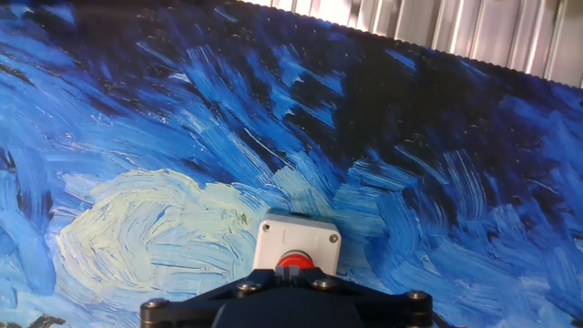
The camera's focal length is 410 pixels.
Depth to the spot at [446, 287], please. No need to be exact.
Its depth is about 42 centimetres.
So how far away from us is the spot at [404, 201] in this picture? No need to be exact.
It's 41 centimetres away.
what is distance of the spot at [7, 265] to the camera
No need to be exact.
Somewhere near 41 centimetres.
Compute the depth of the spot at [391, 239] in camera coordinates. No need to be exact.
41 centimetres.
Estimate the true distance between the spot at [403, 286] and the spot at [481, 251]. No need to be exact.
Looks like 9 centimetres.
